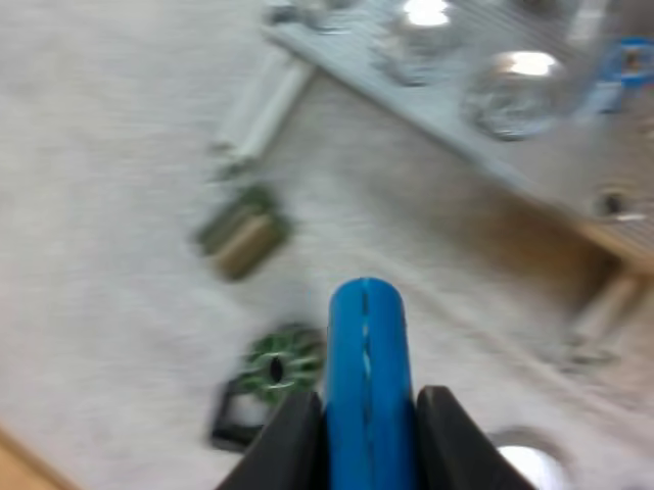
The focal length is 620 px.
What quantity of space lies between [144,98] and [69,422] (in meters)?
0.212

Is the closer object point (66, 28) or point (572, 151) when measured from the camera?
point (572, 151)

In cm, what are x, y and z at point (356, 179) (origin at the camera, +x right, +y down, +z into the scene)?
(1.2, -4.4, 36.0)

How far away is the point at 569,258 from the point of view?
332mm

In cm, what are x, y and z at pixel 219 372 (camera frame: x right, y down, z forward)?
(-7.0, 7.2, 38.0)

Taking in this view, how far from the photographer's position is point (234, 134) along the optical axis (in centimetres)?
35.5

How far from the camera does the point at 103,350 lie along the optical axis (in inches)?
15.66

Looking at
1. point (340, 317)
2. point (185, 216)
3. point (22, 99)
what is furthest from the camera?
point (22, 99)

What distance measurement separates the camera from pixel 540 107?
28.3 cm

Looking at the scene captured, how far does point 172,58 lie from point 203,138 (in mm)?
55

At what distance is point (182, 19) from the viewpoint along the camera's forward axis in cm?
38.8

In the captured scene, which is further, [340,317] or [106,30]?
[106,30]

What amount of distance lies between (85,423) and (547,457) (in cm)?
28.0

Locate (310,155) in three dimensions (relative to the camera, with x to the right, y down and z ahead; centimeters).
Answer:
(-1.4, -5.9, 36.7)

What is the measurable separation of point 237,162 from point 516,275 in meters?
0.168

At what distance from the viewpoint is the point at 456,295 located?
34.7 centimetres

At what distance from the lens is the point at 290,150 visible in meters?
0.370

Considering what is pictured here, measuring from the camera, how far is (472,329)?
1.130ft

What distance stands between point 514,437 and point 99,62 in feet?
1.112

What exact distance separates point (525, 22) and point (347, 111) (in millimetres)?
113

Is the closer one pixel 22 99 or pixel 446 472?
pixel 446 472

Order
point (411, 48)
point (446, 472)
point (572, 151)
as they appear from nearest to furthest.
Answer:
point (446, 472)
point (572, 151)
point (411, 48)

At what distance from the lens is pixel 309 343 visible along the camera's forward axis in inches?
12.96
